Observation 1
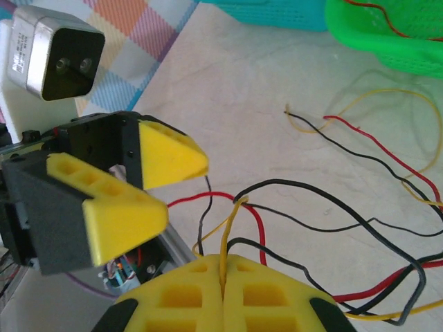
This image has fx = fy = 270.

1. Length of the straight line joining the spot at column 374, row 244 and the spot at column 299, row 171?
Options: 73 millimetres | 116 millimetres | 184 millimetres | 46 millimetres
116 millimetres
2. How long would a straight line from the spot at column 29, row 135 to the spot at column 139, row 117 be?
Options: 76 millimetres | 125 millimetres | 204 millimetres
76 millimetres
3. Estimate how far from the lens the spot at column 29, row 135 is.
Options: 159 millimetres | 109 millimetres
159 millimetres
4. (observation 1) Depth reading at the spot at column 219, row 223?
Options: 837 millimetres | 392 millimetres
392 millimetres
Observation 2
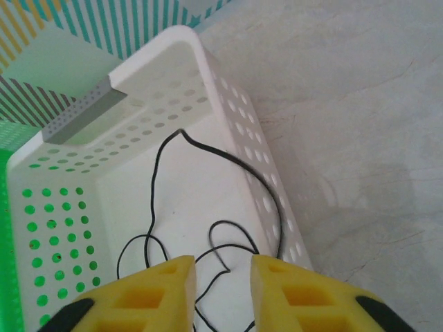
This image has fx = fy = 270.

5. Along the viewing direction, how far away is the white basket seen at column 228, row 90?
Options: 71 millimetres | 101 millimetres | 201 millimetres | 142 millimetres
142 millimetres
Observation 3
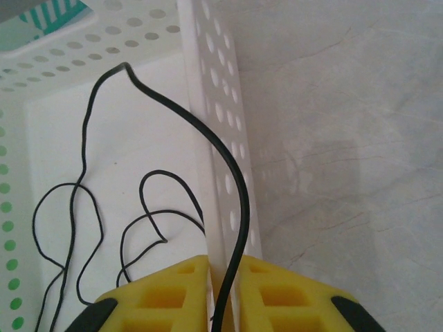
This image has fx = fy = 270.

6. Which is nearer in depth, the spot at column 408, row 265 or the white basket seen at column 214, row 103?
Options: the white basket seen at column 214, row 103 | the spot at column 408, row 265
the white basket seen at column 214, row 103
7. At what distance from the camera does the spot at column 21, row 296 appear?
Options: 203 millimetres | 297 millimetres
203 millimetres
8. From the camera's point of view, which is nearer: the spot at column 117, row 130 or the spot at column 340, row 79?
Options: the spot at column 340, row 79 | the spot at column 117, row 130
the spot at column 340, row 79
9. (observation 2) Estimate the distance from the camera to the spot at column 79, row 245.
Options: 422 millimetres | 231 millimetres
231 millimetres
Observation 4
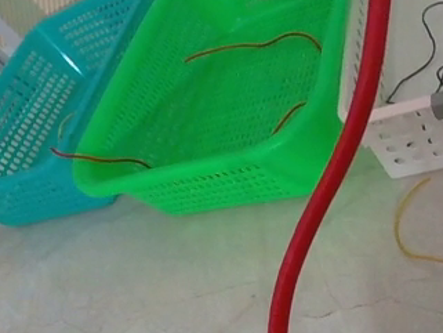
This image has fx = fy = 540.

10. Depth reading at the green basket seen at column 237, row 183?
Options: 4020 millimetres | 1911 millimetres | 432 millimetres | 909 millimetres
432 millimetres
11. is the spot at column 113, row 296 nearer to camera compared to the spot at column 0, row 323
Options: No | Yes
Yes
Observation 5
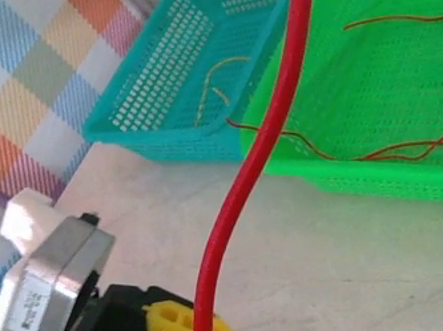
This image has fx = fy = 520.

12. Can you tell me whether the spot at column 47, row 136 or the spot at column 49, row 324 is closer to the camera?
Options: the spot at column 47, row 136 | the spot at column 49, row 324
the spot at column 49, row 324
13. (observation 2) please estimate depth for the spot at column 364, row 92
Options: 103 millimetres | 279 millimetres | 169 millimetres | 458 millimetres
169 millimetres
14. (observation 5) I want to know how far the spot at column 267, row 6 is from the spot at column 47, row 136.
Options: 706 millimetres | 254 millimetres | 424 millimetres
424 millimetres
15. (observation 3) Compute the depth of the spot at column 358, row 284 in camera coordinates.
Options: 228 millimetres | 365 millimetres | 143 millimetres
143 millimetres
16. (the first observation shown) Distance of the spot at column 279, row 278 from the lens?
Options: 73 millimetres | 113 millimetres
73 millimetres
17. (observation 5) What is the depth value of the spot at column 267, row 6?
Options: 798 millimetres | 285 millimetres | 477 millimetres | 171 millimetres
798 millimetres
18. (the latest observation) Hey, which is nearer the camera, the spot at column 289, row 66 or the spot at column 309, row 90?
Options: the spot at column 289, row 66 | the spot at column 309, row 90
the spot at column 289, row 66
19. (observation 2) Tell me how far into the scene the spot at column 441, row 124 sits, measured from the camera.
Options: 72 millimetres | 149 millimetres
149 millimetres
